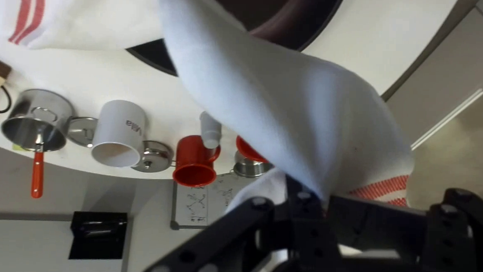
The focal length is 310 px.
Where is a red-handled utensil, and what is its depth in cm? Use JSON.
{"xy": [37, 184], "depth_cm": 55.6}
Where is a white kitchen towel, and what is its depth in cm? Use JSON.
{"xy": [241, 90], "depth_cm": 14.0}
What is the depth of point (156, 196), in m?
1.584
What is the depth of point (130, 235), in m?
1.453
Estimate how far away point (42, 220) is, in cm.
137.4
